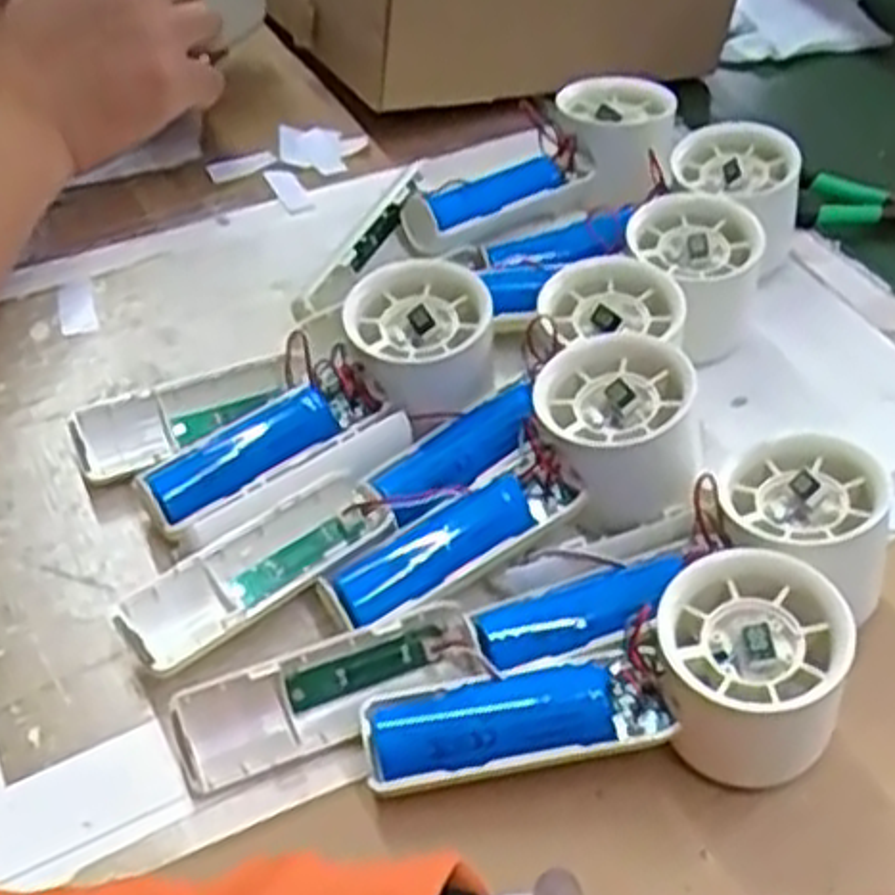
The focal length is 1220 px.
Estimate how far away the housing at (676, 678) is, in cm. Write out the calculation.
Edge pixels: (365, 709), (841, 700)
Physical size ≈ 14.7 cm
Size in pixels = √((841 - 365)² + (709 - 700)²) = 476 px
Distance = focal length · physical size / size in pixels = 1220 · 14.7 / 476 = 37.7 cm
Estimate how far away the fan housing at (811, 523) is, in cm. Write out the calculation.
Edge pixels: (856, 445), (857, 625)
Physical size ≈ 6.3 cm
Size in pixels = √((857 - 856)² + (625 - 445)²) = 180 px
Distance = focal length · physical size / size in pixels = 1220 · 6.3 / 180 = 42.7 cm
